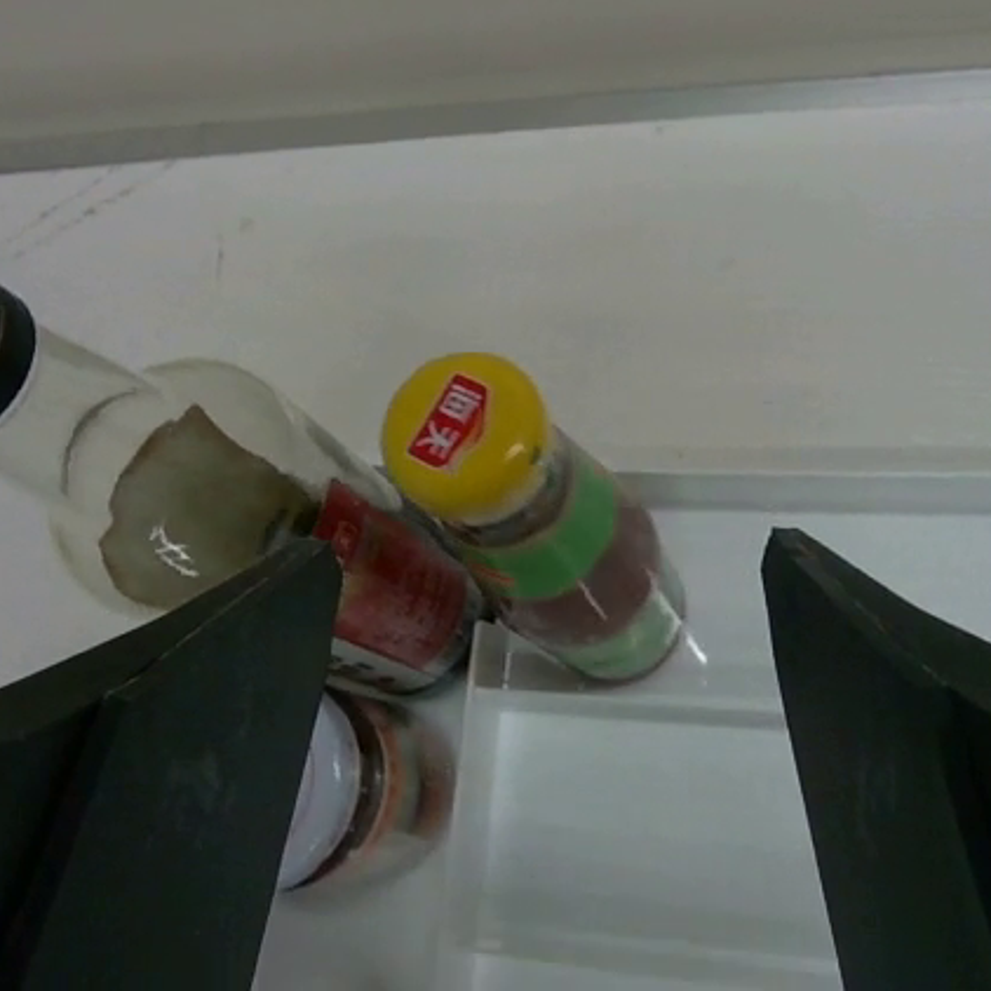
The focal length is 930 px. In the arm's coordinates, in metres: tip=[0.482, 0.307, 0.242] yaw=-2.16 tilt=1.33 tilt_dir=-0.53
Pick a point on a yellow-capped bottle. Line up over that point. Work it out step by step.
Yellow-capped bottle: pixel (529, 494)
Spot straight below the gripper: (700, 735)
Offset right in the image ~ -0.010 m
Offset up in the image ~ 0.020 m
Image right, in the arm's axes = (cos(yaw), sin(yaw)) = (cos(-2.16), sin(-2.16)) = (-0.556, -0.831)
Image up, in the arm's axes = (-sin(yaw), cos(yaw)) = (0.831, -0.556)
Move = offset right * image right + offset up * image up = -0.010 * (-0.556, -0.831) + 0.020 * (0.831, -0.556) = (0.022, -0.003) m
Target = tip + move = (0.482, 0.307) + (0.022, -0.003) = (0.504, 0.304) m
Length of the move = sqrt(0.022**2 + (-0.003)**2) = 0.022 m
Already lined up (within 0.02 m)? 0.022 >= 0.02, so no
